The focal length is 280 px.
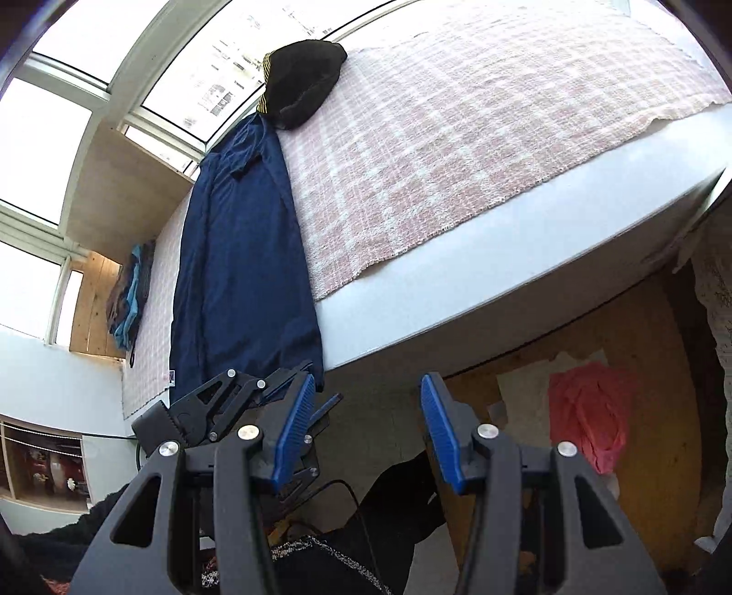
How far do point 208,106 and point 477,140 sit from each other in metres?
0.851

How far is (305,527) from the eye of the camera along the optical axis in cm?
102.3

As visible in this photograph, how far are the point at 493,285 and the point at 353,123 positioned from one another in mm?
324

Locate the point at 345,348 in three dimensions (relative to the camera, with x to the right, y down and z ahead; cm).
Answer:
(-1.9, 4.4, 28.0)

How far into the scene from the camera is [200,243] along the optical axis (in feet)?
1.694

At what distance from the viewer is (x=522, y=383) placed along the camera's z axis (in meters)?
0.454

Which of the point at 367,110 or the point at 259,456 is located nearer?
the point at 259,456

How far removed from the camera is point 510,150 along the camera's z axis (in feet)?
0.750

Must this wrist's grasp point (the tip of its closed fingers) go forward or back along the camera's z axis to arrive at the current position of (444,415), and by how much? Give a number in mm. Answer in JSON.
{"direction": "back", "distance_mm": 45}

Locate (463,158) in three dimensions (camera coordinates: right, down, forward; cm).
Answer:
(10.3, -15.4, 25.6)

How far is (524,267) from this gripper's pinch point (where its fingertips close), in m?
0.163

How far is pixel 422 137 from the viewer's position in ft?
0.955

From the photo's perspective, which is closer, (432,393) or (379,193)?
(432,393)

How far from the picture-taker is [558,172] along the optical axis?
19.8 centimetres

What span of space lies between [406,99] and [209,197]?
504mm

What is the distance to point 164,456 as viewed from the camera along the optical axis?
59 mm

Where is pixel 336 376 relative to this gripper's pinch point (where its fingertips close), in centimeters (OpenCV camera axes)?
(-3.4, 4.6, 18.7)

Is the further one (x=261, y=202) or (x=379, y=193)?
(x=261, y=202)

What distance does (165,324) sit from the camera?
586 millimetres

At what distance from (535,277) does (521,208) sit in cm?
6.6

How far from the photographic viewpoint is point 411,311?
252 millimetres

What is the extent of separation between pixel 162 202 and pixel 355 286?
92.2 cm

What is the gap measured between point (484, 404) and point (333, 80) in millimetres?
706

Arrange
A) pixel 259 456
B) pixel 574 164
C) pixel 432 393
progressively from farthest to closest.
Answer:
pixel 574 164, pixel 432 393, pixel 259 456

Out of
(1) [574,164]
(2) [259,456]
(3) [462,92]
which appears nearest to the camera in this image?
(2) [259,456]

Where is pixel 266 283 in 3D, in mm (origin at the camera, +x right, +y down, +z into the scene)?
(-133, -28, 366)

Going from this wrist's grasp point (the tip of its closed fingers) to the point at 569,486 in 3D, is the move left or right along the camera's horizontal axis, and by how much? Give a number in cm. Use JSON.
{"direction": "right", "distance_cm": 5.3}
